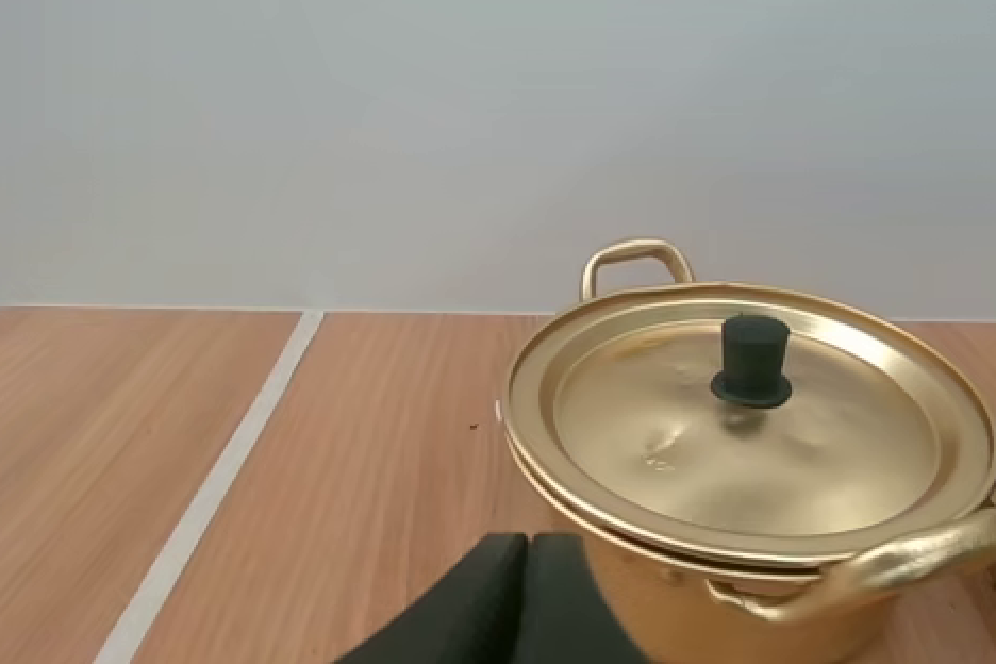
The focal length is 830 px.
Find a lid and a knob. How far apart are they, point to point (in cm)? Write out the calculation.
Lid: pixel (641, 426), depth: about 27.7 cm
Knob: pixel (754, 360), depth: about 27.7 cm
Difference across the image: about 4.3 cm
Depth difference = 27.7 - 27.7 = 0.0 cm
Straight-line distance = sqrt(difference across the image^2 + depth difference^2) = sqrt(4.3^2 + 0.0^2) = 4.3 cm
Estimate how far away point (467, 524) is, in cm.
34.0
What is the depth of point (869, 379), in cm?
31.3
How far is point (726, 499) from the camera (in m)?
0.247
